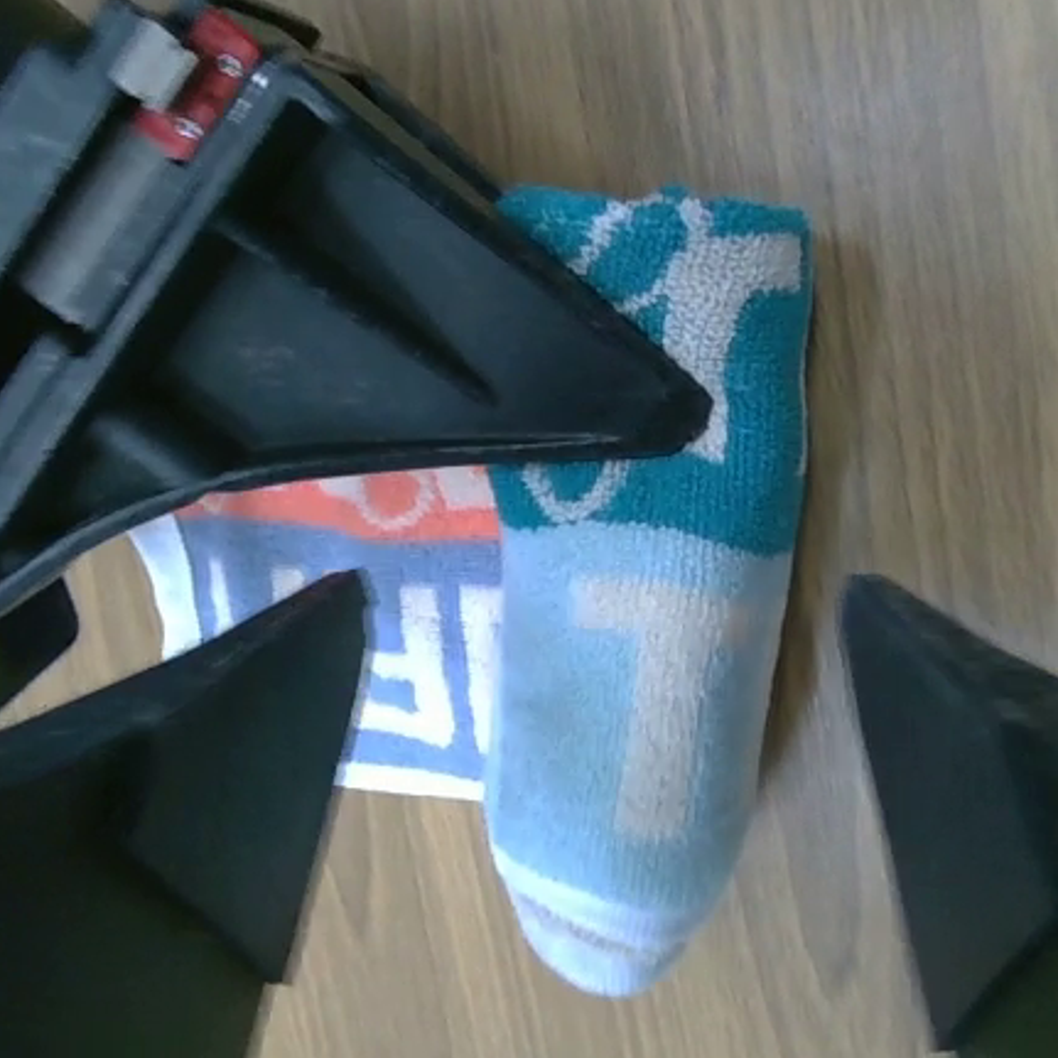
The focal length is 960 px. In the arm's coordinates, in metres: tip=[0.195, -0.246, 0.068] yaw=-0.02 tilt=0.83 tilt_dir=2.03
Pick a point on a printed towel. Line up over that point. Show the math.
Printed towel: pixel (637, 619)
Going straight down, the gripper lands at: (648, 567)
Gap right in the image ~ -0.002 m
Gap up in the image ~ -0.009 m
Image right, in the arm's axes = (cos(yaw), sin(yaw)) = (cos(-0.02), sin(-0.02)) = (1.000, -0.020)
Image up, in the arm's axes = (-sin(yaw), cos(yaw)) = (0.020, 1.000)
Move = gap right * image right + gap up * image up = -0.002 * (1.000, -0.020) + (-0.009) * (0.020, 1.000) = (-0.002, -0.009) m
Goal = tip + move = (0.195, -0.246) + (-0.002, -0.009) = (0.193, -0.255) m
Distance to move = sqrt((-0.002)**2 + (-0.009)**2) = 0.009 m
Lined up before moving (within 0.02 m)? 0.009 < 0.02, so yes
